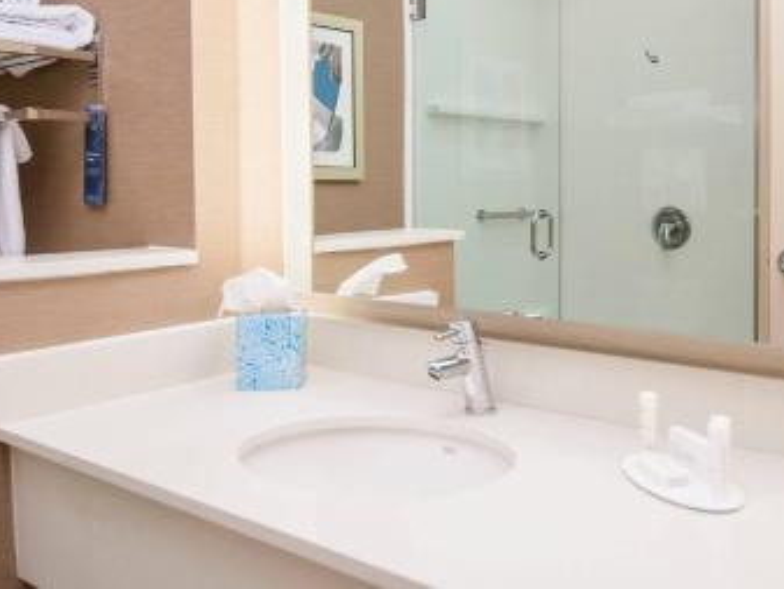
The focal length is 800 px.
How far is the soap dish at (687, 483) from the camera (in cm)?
93.9
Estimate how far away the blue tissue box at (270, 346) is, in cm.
145.0
